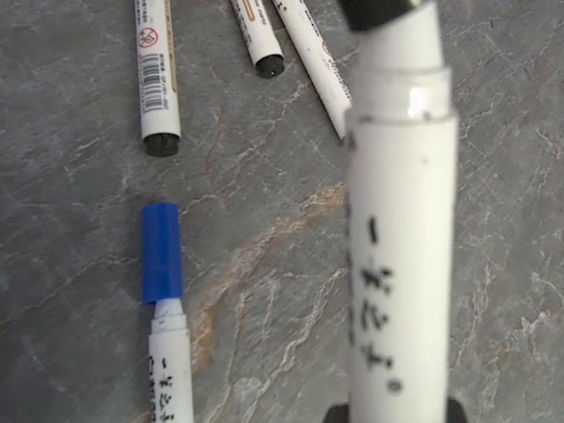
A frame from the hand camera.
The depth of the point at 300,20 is 9.2 inches.
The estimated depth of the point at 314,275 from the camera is 8.7 inches.
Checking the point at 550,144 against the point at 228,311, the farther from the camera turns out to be the point at 550,144.
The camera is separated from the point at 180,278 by 7.7 inches.
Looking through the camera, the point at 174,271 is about 7.7 inches away.
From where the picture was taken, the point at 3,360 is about 7.4 inches away.
